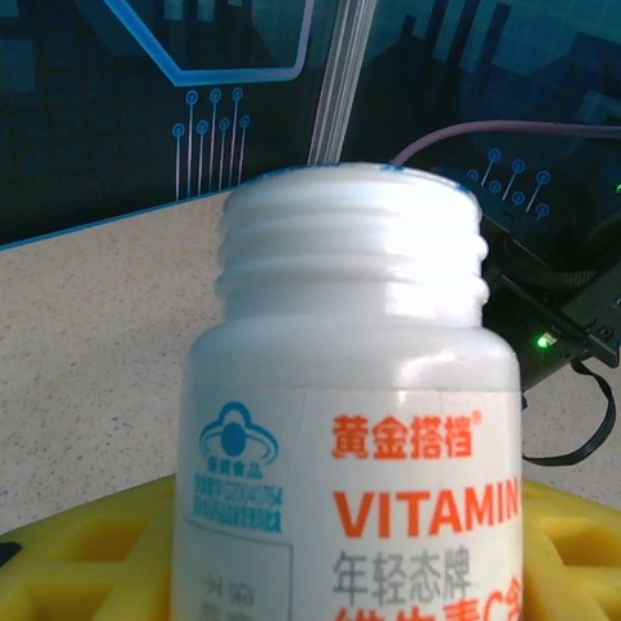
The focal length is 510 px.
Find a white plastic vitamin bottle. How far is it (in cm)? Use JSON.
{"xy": [349, 472], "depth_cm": 4.5}
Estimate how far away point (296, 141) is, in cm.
80.9
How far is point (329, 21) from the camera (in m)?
0.724
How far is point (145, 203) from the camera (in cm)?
65.1
